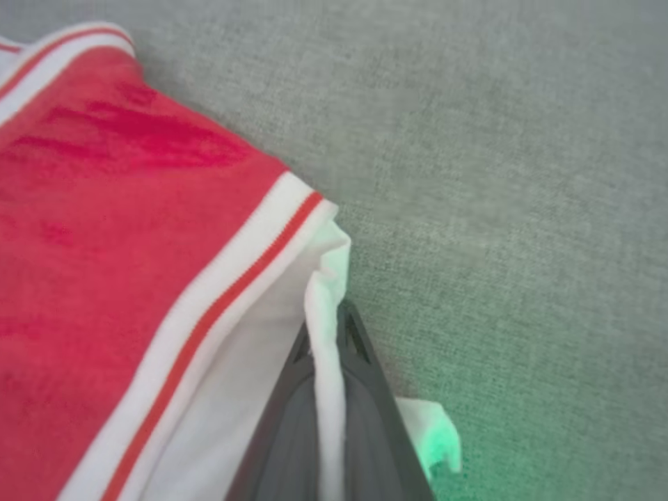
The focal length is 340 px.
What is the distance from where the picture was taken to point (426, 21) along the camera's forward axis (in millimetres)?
129

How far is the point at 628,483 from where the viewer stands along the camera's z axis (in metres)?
0.11

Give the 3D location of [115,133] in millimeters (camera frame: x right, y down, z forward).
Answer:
(-64, -34, 99)

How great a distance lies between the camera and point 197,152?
100 mm

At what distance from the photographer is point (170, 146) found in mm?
100

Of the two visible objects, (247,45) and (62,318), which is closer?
(62,318)

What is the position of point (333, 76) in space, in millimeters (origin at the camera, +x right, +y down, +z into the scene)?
(0, -63, 124)

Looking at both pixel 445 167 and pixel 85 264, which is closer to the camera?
pixel 85 264

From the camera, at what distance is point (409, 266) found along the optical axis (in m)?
0.12

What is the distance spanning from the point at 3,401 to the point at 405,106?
0.15 metres

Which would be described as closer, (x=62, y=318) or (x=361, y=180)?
(x=62, y=318)

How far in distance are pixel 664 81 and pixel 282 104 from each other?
15.2cm

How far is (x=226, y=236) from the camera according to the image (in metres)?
0.09

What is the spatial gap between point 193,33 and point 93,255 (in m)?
0.09

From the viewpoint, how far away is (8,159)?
0.10 meters

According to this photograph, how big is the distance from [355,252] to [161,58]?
0.10 metres

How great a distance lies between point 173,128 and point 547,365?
0.452ft

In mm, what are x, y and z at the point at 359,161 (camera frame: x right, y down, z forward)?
(9, -31, 120)

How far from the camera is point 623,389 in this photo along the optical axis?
0.362 ft

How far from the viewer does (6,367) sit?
0.277 ft

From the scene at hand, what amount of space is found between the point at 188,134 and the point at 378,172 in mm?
62
